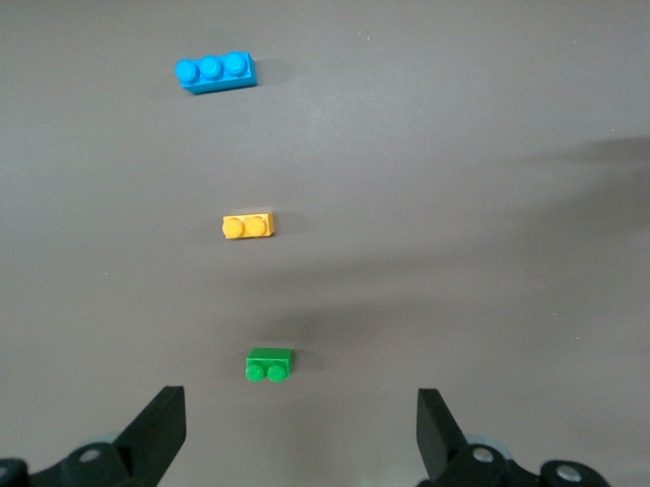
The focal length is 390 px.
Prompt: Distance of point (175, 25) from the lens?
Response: ~53.1 cm

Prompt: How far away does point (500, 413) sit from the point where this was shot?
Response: ~62.2 cm

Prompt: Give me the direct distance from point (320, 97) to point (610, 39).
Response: ~39.3 cm

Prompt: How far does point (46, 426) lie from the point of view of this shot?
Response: ~64.9 cm

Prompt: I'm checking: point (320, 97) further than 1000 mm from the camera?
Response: No

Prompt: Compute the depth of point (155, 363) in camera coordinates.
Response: ~62.3 cm

